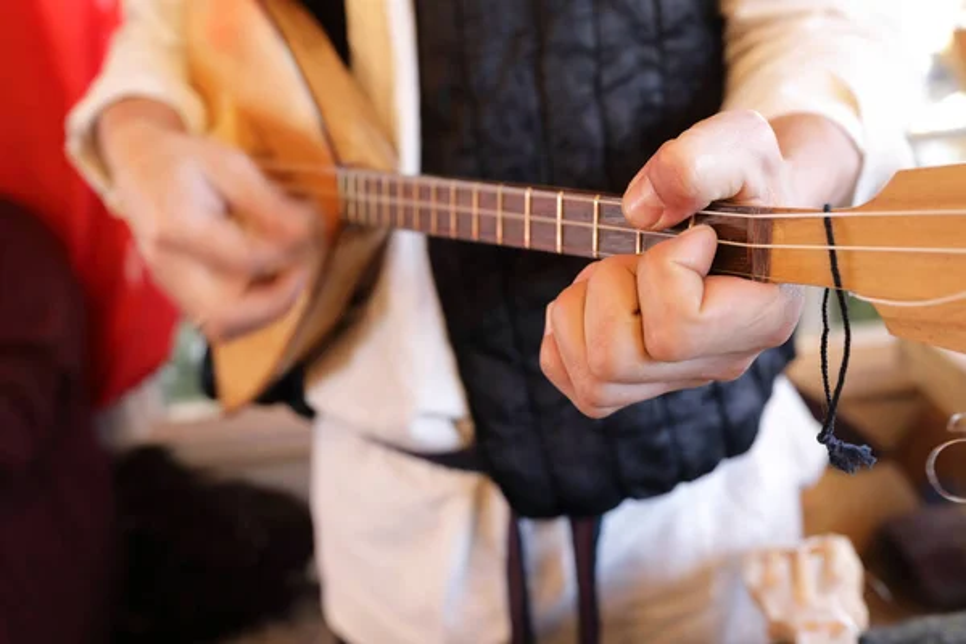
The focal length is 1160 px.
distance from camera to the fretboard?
513 mm.
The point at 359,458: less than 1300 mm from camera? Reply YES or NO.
YES.
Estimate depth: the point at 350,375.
680 mm.
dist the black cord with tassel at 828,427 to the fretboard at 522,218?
172 mm.
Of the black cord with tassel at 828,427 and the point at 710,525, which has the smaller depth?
The black cord with tassel at 828,427.
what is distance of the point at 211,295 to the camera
702 mm.
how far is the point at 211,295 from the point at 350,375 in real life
101 mm.
